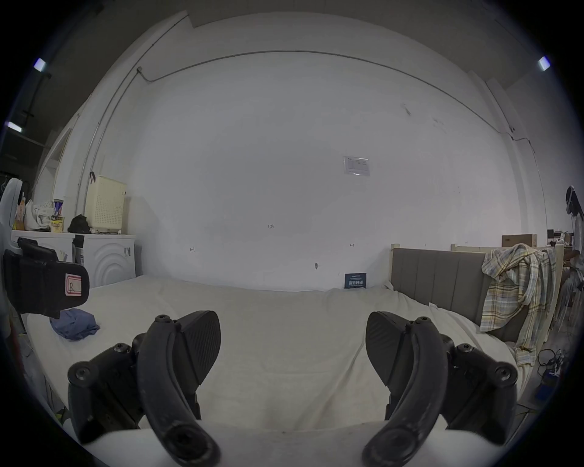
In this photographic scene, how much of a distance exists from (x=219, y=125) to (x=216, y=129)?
5.5 centimetres

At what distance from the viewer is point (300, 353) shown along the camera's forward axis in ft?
1.506

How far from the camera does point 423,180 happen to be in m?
1.276

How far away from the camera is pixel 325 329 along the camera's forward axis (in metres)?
0.613

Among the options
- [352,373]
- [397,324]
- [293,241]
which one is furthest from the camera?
[293,241]

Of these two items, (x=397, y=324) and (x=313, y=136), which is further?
(x=313, y=136)

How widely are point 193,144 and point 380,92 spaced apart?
200.9 centimetres

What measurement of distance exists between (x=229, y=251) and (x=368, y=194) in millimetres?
1173

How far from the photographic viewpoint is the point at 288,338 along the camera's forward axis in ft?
1.797

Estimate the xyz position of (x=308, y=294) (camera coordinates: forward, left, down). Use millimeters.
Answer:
(1086, -109, 396)

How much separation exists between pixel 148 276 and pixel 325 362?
140.8 centimetres

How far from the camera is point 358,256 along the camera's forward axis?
1.251 metres

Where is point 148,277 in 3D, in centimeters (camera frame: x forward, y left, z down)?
(104.0, 114.2, 34.6)

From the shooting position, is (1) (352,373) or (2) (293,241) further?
(2) (293,241)

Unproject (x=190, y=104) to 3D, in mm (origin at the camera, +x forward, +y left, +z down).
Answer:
(1307, 1094, -1395)

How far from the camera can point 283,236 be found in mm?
1255

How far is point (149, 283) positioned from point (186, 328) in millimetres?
1295

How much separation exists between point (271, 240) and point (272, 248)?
56 mm

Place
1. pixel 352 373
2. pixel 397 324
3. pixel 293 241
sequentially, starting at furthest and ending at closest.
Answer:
1. pixel 293 241
2. pixel 352 373
3. pixel 397 324

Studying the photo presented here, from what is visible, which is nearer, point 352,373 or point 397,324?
point 397,324

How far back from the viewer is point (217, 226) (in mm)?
1258

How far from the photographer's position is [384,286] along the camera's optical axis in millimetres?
1152

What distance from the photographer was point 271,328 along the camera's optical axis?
62.0cm
